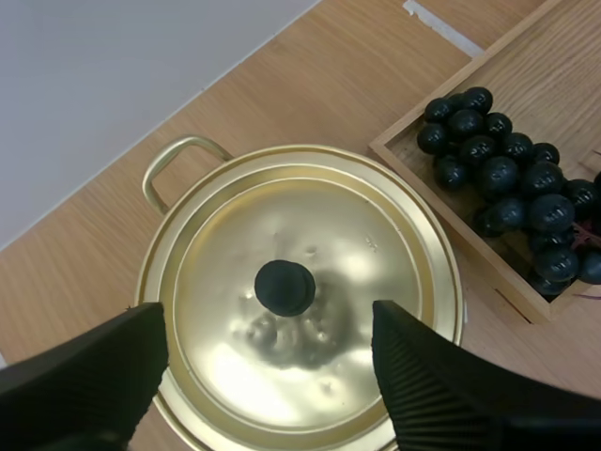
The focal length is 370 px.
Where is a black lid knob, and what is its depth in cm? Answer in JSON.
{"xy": [285, 284], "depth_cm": 16.4}
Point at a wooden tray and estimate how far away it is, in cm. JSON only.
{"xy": [541, 70], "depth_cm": 27.6}
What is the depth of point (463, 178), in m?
0.227
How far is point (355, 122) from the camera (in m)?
0.295
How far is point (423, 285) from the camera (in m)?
0.185
